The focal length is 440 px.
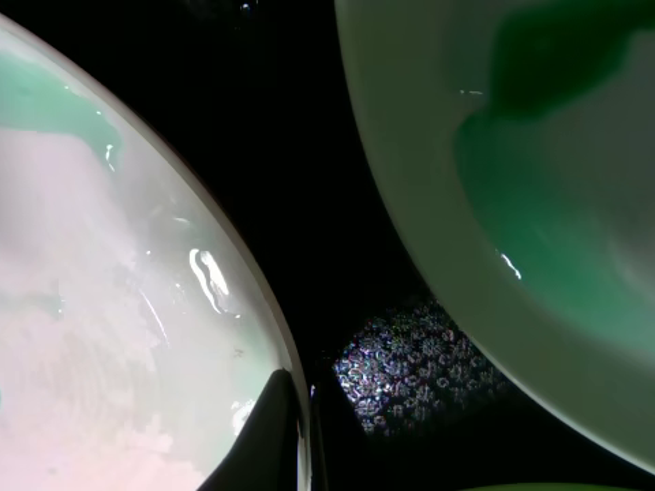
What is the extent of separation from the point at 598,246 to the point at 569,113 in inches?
0.92

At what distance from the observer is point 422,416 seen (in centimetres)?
10.7

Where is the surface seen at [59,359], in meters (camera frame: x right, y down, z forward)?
(-0.065, 0.028, 0.102)

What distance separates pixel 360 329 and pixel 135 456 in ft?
0.225

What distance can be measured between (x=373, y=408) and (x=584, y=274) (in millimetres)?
55

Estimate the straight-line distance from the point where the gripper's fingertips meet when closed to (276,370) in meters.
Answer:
0.008

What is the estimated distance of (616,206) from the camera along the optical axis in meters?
0.076

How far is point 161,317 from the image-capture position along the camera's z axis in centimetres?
9.5

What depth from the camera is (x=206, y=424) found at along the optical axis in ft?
0.341

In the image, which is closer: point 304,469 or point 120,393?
point 304,469

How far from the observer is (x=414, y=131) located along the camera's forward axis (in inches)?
2.86

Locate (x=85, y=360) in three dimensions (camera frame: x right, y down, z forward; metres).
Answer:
(-0.058, 0.027, 0.101)

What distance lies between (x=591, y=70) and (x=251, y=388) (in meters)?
0.087

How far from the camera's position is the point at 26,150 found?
0.269ft

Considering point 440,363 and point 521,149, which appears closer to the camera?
point 521,149

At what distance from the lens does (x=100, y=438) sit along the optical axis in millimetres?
110

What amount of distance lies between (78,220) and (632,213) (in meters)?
0.102

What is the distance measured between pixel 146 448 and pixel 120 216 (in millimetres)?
62

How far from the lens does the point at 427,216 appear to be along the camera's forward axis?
0.078 m

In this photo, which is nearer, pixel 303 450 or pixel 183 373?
pixel 303 450

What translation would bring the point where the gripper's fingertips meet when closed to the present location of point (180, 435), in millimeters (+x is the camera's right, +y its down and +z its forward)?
(-29, 12, 12)

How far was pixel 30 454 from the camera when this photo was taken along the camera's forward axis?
11.4cm

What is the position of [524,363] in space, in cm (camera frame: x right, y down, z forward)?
(3.6, 2.2, 8.4)

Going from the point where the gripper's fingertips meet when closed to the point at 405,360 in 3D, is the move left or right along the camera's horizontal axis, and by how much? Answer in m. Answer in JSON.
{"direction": "right", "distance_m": 0.025}
